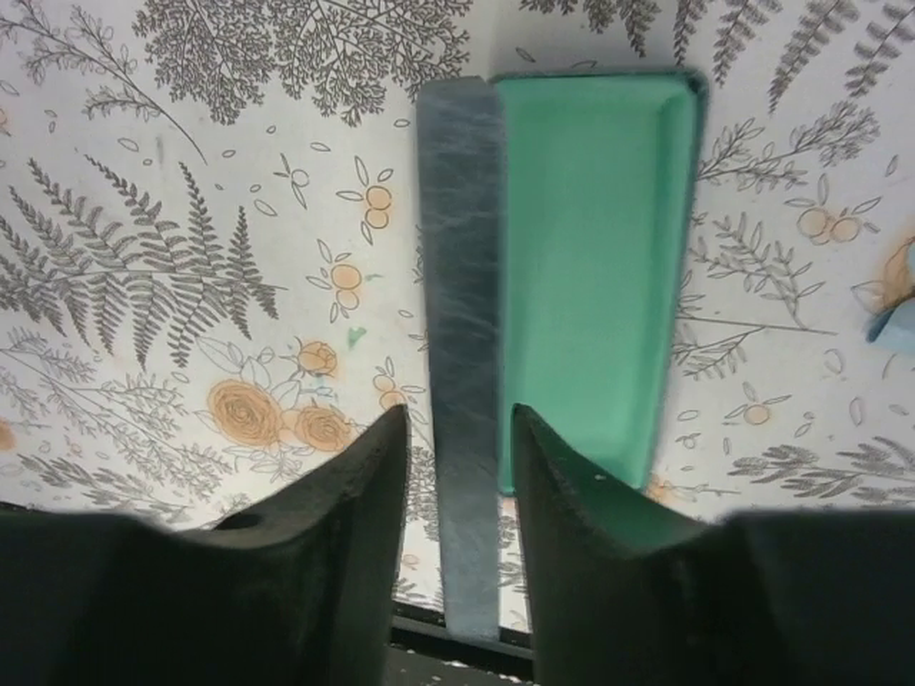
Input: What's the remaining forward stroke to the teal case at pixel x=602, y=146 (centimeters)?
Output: 8.9 cm.
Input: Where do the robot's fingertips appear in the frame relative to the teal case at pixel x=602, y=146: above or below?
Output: Below.
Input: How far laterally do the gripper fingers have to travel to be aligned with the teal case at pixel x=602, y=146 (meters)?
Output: Right 0.048 m.
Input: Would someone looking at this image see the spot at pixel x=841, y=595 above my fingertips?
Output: No.
